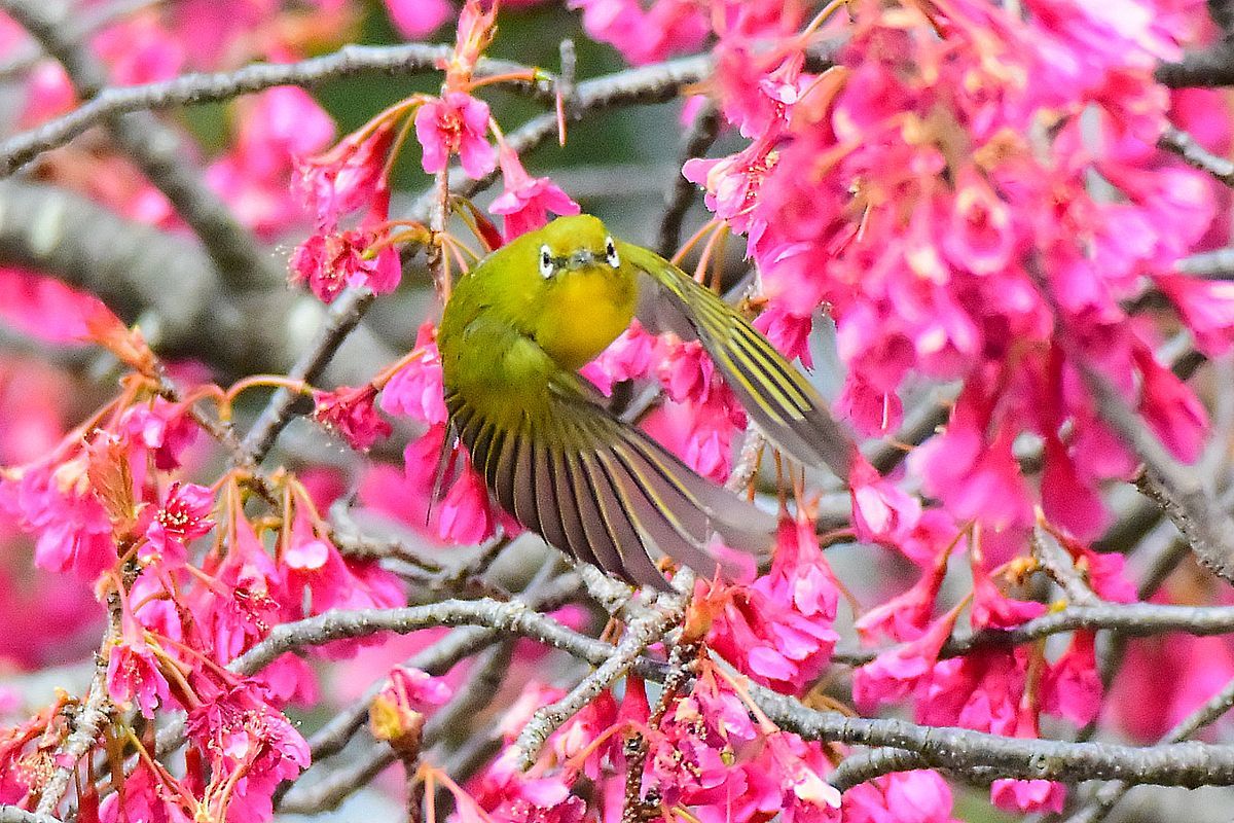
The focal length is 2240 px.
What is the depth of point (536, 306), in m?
0.569
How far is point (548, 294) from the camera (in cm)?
56.4
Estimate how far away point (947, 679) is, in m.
0.505
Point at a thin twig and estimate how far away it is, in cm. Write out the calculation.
Position in the image: (601, 675)
Edge pixels: (518, 754), (684, 595)
Size in the image = √((684 − 518)² + (754 − 595)²) = 230 px
Actual size ≈ 4.5 cm
Depth = focal length × actual size / size in the image = 2240 × 4.5 / 230 = 43.8 cm
